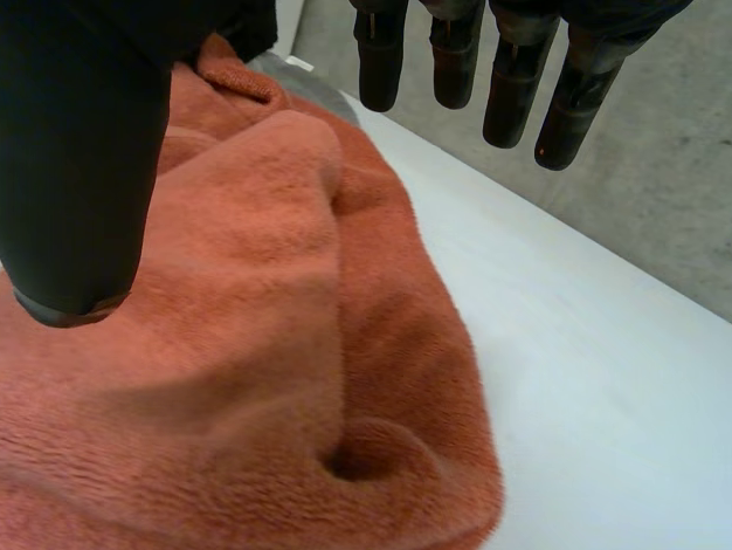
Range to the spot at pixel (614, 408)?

About 11.4 inches.

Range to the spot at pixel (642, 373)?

About 13.5 inches.

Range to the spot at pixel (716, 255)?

About 21.1 inches.

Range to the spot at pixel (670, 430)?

About 11.6 inches.

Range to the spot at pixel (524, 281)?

About 15.9 inches.

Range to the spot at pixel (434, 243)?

About 15.7 inches.

